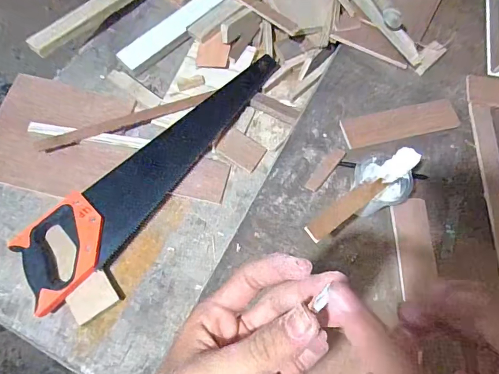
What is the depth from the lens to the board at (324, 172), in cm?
58.7
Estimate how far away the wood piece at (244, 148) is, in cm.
65.1
